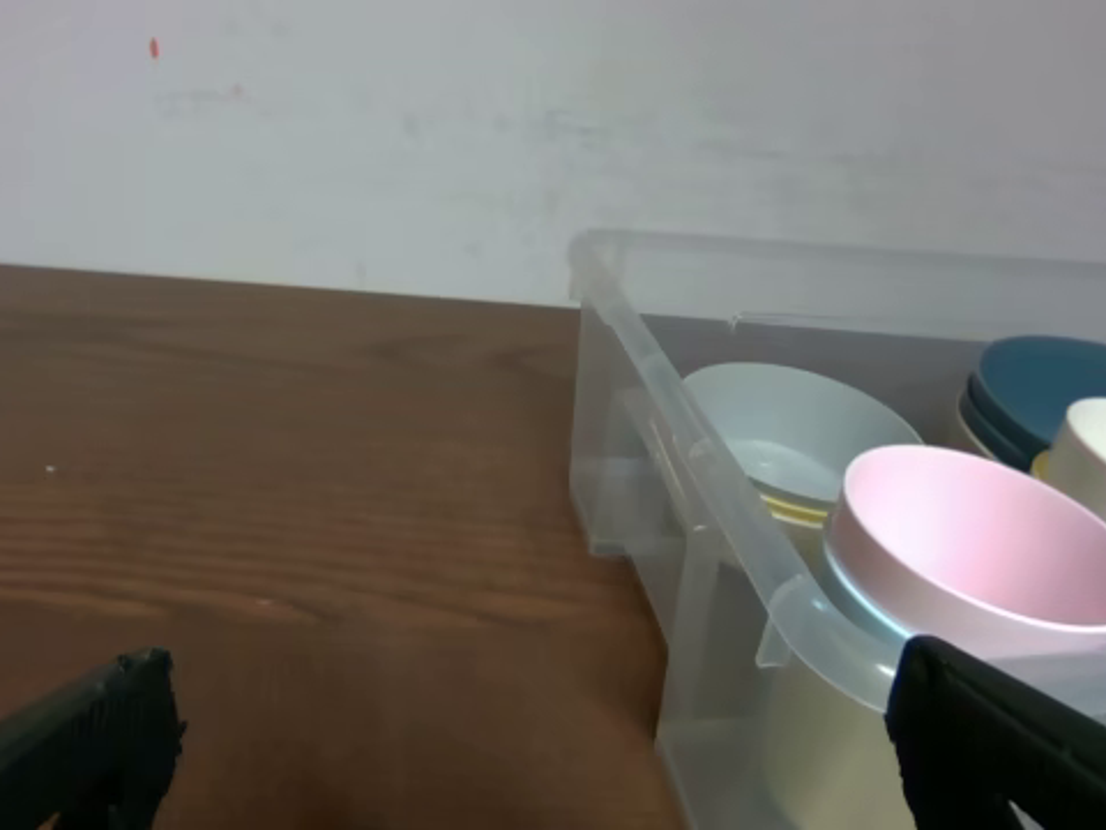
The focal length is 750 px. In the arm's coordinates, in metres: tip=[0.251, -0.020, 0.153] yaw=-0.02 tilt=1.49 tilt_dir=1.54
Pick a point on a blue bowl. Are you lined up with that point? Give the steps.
Blue bowl: at (1038, 372)
Going straight down, the gripper lands: below the image
Gap right in the image ≈ 0.272 m
Gap up in the image ≈ 0.264 m
Image right, in the arm's axes = (cos(yaw), sin(yaw)) = (cos(-0.02), sin(-0.02)) = (1.000, -0.020)
Image up, in the arm's axes = (-sin(yaw), cos(yaw)) = (0.020, 1.000)
Move = gap right * image right + gap up * image up = 0.272 * (1.000, -0.020) + 0.264 * (0.020, 1.000) = (0.277, 0.259) m
New position = tip + move = (0.251, -0.020) + (0.277, 0.259) = (0.528, 0.239) m
Length of the move = sqrt(0.277^2 + 0.259^2) = 0.379 m
Lined up (within 0.02 m)? 0.379 >= 0.02, so no
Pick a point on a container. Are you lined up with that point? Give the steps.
Container: at (879, 319)
Going straight down, the gripper lands: below the image
Gap right in the image ≈ 0.209 m
Gap up in the image ≈ 0.312 m
Image right, in the arm's axes = (cos(yaw), sin(yaw)) = (cos(-0.02), sin(-0.02)) = (1.000, -0.020)
Image up, in the arm's axes = (-sin(yaw), cos(yaw)) = (0.020, 1.000)
Move = gap right * image right + gap up * image up = 0.209 * (1.000, -0.020) + 0.312 * (0.020, 1.000) = (0.215, 0.308) m
New position = tip + move = (0.251, -0.020) + (0.215, 0.308) = (0.466, 0.288) m
Length of the move = sqrt(0.215^2 + 0.308^2) = 0.376 m
Lined up (within 0.02 m)? 0.376 >= 0.02, so no
